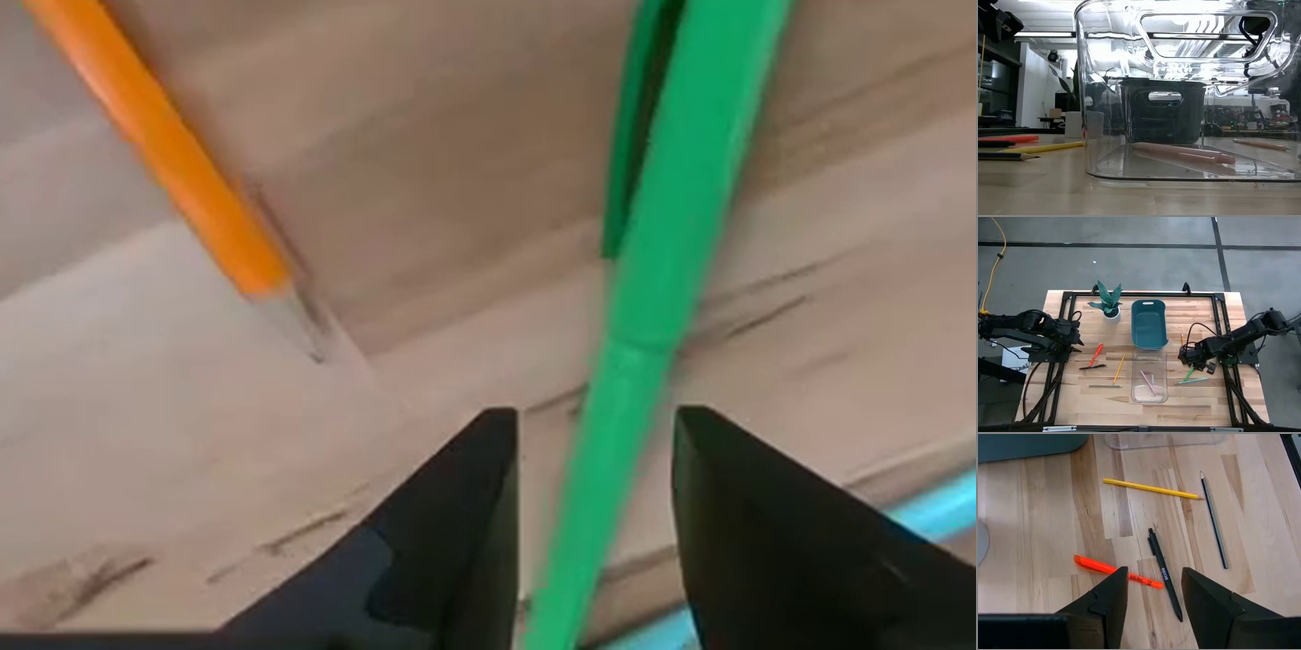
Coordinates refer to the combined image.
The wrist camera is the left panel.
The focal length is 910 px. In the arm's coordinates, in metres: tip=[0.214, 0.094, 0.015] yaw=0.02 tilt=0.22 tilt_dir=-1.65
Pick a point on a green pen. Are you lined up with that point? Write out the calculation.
Green pen: at (686, 205)
Going straight down, the gripper lands at: (599, 340)
Gap right in the image ≈ 0.010 m
Gap up in the image ≈ 0.022 m
Image right, in the arm's axes = (cos(yaw), sin(yaw)) = (cos(0.02), sin(0.02)) = (1.000, 0.020)
Image up, in the arm's axes = (-sin(yaw), cos(yaw)) = (-0.020, 1.000)
Move = gap right × image right + gap up × image up = 0.010 × (1.000, 0.020) + 0.022 × (-0.020, 1.000) = (0.010, 0.022) m
Goal = tip + move = (0.214, 0.094) + (0.010, 0.022) = (0.224, 0.116) m
Length of the move = √(0.010² + 0.022²) = 0.024 m
Lined up (within 0.02 m)? 0.024 ≥ 0.02, so no
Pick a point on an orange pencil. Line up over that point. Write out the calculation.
Orange pencil: at (88, 52)
Going straight down, the gripper lands at: (599, 340)
Gap right in the image ≈ -0.062 m
Gap up in the image ≈ 0.041 m
Image right, in the arm's axes = (cos(yaw), sin(yaw)) = (cos(0.02), sin(0.02)) = (1.000, 0.020)
Image up, in the arm's axes = (-sin(yaw), cos(yaw)) = (-0.020, 1.000)
Move = gap right × image right + gap up × image up = -0.062 × (1.000, 0.020) + 0.041 × (-0.020, 1.000) = (-0.063, 0.040) m
Goal = tip + move = (0.214, 0.094) + (-0.063, 0.040) = (0.151, 0.134) m
Length of the move = √((-0.063)² + 0.040²) = 0.075 m
Already lined up (within 0.02 m)? 0.075 ≥ 0.02, so no
